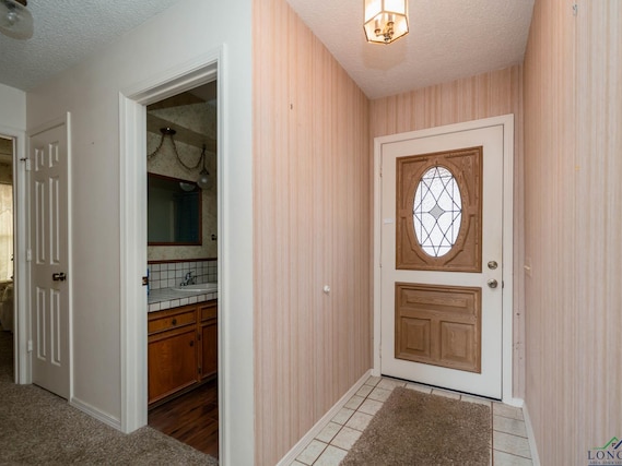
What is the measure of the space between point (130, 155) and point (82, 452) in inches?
75.1

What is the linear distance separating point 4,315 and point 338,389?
17.4ft

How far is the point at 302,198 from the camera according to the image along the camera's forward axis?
1912mm

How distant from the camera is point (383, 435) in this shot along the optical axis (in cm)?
199

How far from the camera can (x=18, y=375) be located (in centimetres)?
272

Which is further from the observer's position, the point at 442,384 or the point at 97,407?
the point at 442,384

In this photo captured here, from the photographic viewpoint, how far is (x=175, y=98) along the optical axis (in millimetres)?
2704

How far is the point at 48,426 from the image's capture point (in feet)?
6.88

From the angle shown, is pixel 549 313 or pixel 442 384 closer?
pixel 549 313

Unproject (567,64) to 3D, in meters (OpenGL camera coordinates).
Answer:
(0.95, 0.62, -1.10)

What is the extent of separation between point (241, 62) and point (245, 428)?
1877mm

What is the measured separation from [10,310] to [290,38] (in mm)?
5602

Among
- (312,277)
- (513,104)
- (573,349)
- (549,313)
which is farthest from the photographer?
(513,104)

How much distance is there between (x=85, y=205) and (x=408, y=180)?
271cm

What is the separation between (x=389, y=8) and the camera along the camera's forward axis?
1.09 metres

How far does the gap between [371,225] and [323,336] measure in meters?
1.28

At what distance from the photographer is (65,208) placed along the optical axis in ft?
7.93

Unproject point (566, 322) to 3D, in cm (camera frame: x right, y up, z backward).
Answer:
(95, -33, -110)

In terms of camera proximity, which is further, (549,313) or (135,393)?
(135,393)

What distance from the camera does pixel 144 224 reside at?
6.94ft

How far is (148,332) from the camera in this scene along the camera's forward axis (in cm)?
219

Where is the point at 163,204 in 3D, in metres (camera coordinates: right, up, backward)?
(-1.50, 0.29, -3.03)

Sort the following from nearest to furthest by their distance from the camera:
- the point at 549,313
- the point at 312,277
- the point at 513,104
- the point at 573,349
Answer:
the point at 573,349
the point at 549,313
the point at 312,277
the point at 513,104
